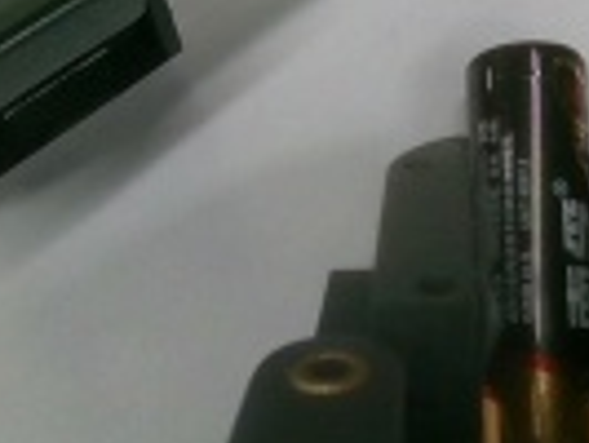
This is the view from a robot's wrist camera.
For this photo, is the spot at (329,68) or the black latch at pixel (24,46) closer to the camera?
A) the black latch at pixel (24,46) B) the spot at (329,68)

A

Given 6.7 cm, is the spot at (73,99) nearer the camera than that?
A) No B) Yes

A

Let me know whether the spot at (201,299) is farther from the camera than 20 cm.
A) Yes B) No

B

